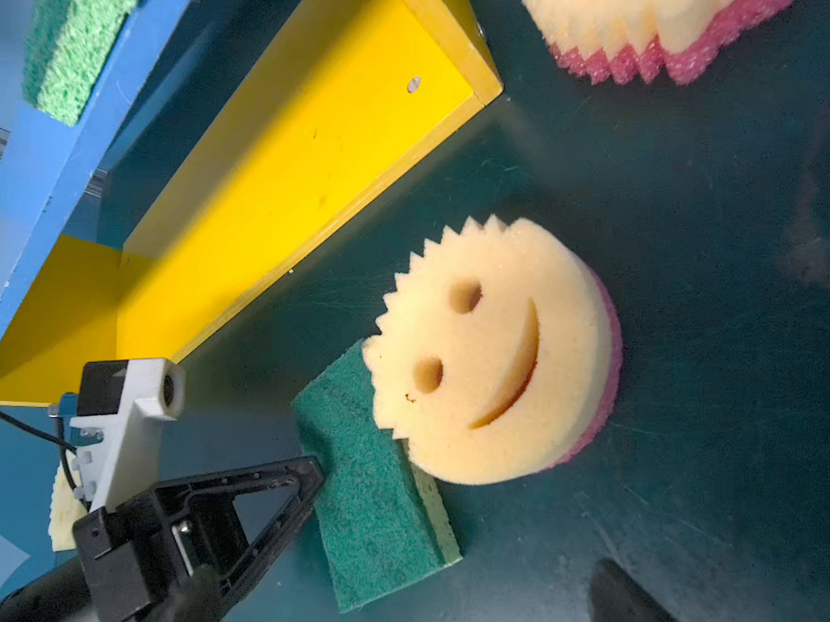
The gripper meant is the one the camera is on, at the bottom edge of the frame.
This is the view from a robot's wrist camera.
- TCP vertical move in camera frame for the blue board at x=51, y=173: up
- the toothed smiley sponge at x=494, y=351 along-axis offset from the fingertips: 81mm
- TCP to the blue board at x=51, y=173 along tool axis: 179mm
